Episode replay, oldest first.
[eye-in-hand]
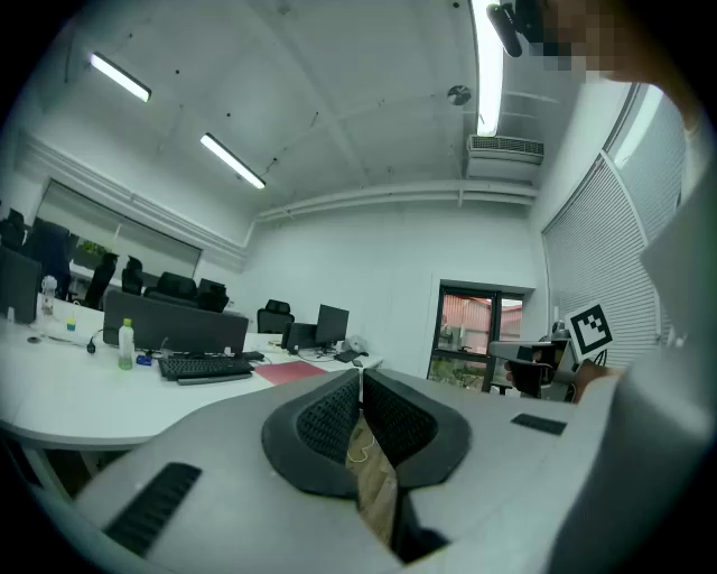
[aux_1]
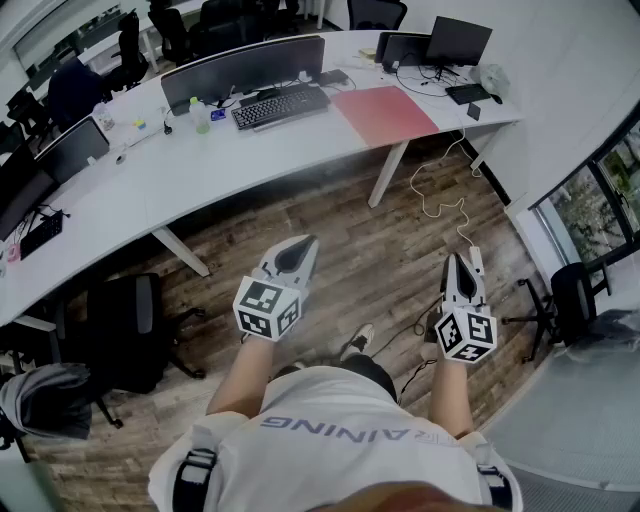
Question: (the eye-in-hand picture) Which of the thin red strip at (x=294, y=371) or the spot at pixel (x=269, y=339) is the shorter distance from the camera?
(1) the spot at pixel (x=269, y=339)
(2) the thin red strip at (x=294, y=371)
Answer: 2

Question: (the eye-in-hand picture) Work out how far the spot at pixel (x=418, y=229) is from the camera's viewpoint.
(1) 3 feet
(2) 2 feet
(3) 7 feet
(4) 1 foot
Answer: 3

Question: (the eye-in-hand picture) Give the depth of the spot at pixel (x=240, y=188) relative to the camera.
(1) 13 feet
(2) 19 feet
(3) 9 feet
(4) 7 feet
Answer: 3

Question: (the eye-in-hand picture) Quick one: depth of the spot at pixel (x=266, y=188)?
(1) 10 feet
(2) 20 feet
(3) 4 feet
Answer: 1

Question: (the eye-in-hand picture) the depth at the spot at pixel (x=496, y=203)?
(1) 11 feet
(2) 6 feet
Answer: 2

